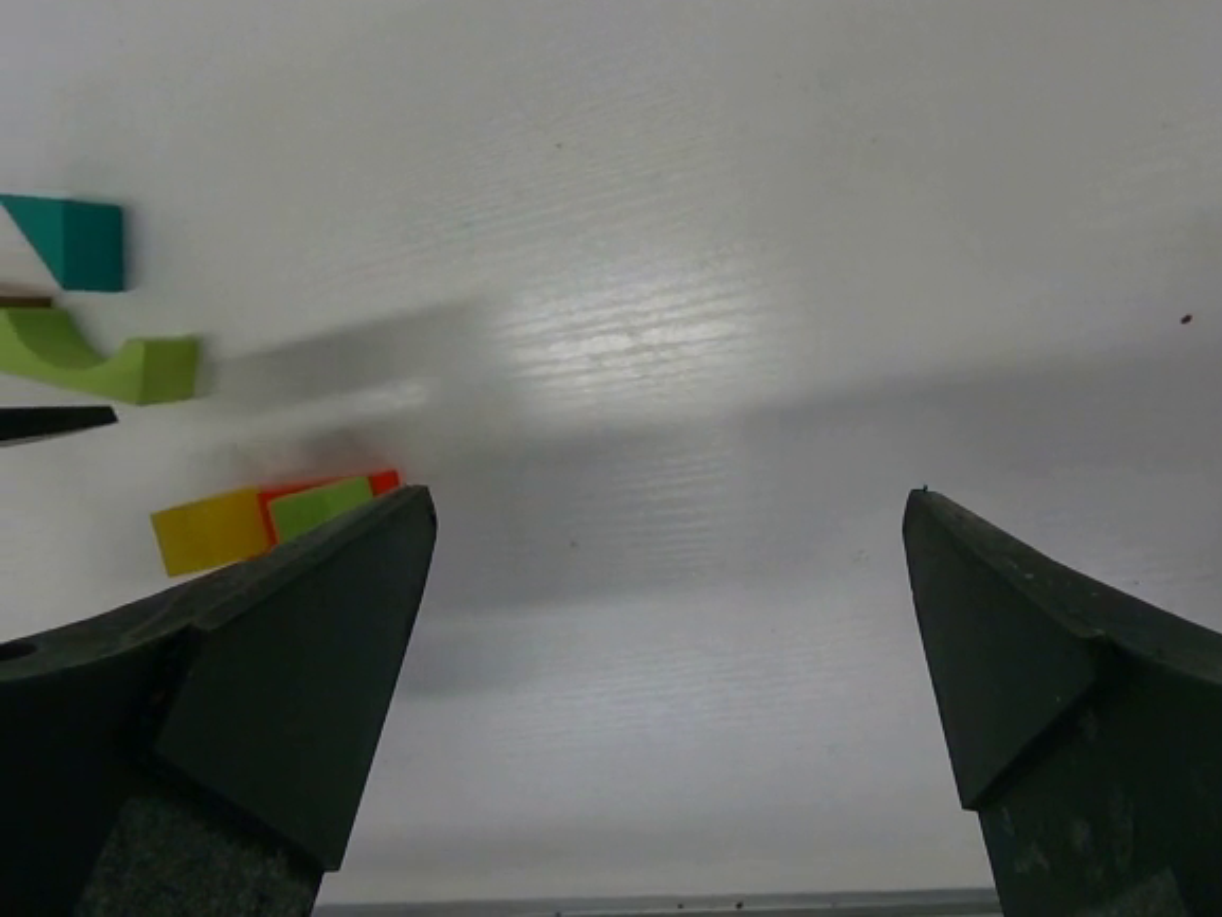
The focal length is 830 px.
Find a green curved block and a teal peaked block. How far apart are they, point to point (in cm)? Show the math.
Green curved block: at (45, 346), depth ≈ 32.4 cm
Teal peaked block: at (73, 234), depth ≈ 31.2 cm
Difference in the image plane ≈ 4.6 cm
Depth difference = 32.4 − 31.2 = 1.2 cm
Total distance = √(difference in the image plane² + depth difference²) = √(4.6² + 1.2²) = 4.8 cm
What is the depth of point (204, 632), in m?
0.083
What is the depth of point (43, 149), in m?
0.336
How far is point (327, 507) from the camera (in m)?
0.281
